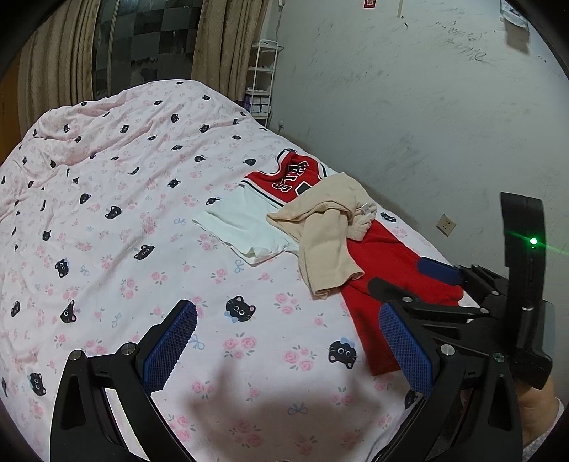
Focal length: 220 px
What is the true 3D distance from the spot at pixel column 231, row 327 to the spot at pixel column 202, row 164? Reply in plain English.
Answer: Roughly 364 mm in a straight line.
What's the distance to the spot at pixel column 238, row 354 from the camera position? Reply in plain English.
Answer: 186 mm, roughly.
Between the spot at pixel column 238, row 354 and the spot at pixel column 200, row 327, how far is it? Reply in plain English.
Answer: I get 50 mm.
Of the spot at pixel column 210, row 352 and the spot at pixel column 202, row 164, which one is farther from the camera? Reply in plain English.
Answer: I'd go with the spot at pixel column 202, row 164.
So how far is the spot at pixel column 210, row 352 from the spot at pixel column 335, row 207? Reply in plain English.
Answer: Close to 234 mm.
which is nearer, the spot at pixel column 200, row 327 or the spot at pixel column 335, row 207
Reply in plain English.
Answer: Pretty sure it's the spot at pixel column 200, row 327.
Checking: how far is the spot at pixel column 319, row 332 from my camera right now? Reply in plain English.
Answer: It's 212 mm away.
